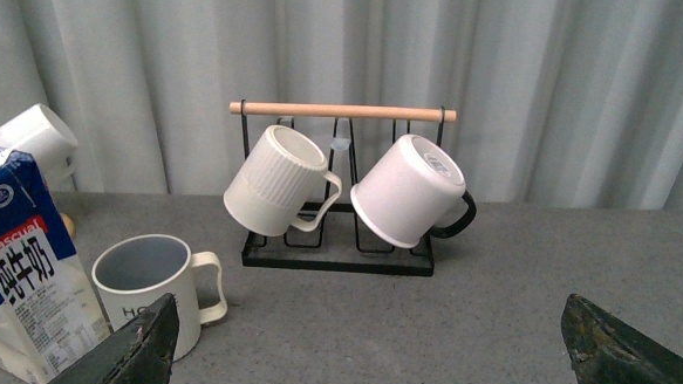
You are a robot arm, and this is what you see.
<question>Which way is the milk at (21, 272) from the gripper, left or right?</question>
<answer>left</answer>
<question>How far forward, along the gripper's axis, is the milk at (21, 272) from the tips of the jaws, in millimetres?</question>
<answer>about 178 mm</answer>
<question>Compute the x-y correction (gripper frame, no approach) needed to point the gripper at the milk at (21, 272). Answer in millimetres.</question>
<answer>218 mm left; 135 mm down</answer>
